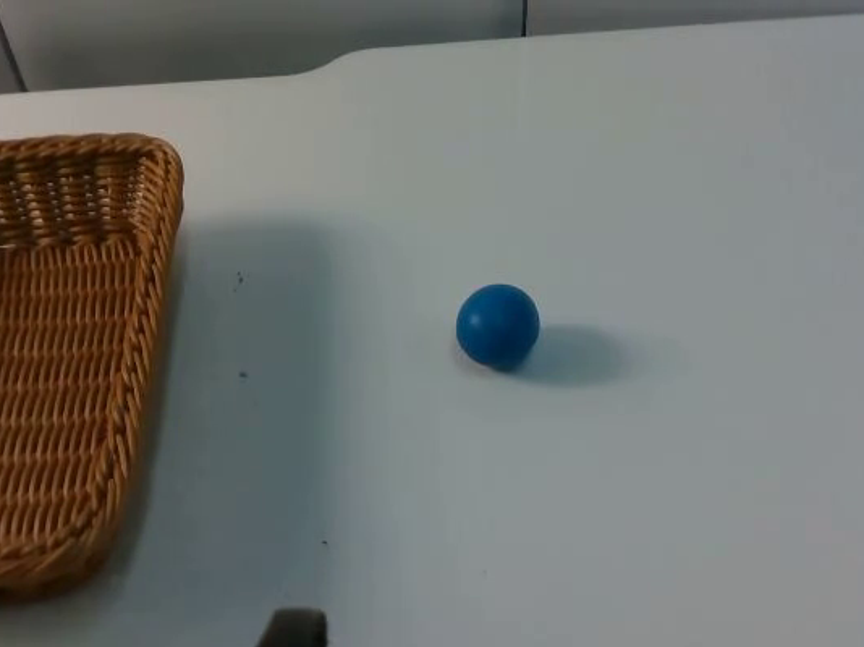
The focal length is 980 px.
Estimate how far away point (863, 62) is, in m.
0.644
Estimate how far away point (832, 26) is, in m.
0.673
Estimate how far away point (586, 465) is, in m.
0.462
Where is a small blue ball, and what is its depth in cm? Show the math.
Position in the image: (499, 324)
Endpoints: (458, 309), (536, 341)
Span in the image = sqrt((536 - 458)**2 + (341 - 309)**2) = 84 px
Real span ~ 4.2 cm
Depth = focal length * real span / span in the image = 980 * 4.2 / 84 = 49.0 cm
